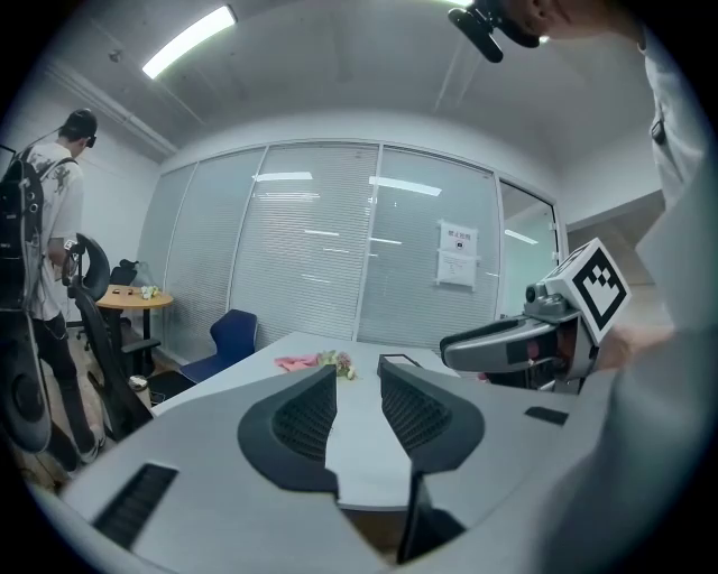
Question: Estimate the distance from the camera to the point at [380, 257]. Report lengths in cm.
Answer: 122

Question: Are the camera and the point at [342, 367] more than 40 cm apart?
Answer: yes

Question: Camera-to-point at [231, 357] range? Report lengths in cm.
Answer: 105

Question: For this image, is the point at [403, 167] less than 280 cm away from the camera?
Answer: yes

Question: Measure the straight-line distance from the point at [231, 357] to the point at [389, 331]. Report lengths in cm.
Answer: 122

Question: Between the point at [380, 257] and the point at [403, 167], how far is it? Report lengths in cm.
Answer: 83

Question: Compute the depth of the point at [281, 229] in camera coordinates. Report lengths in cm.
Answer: 125

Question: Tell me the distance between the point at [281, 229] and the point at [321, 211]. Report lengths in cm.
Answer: 36

